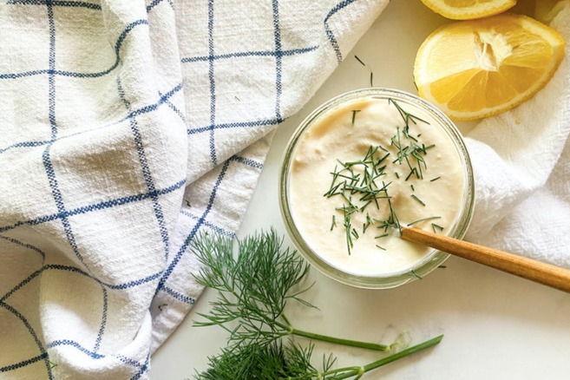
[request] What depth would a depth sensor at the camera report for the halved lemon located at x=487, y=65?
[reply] Around 455 mm.
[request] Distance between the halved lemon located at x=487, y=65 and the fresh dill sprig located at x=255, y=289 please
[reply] Just about 146 mm.
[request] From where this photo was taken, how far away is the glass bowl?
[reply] Depth: 433 mm.
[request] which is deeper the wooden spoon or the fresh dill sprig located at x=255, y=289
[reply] Probably the fresh dill sprig.
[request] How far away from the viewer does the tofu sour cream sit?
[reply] Close to 436 mm.
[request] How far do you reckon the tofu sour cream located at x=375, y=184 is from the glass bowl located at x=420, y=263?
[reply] Estimated: 39 mm.
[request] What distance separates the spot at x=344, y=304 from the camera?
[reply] Around 477 mm.
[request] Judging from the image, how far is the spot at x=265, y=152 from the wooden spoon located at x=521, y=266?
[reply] Just about 146 mm.
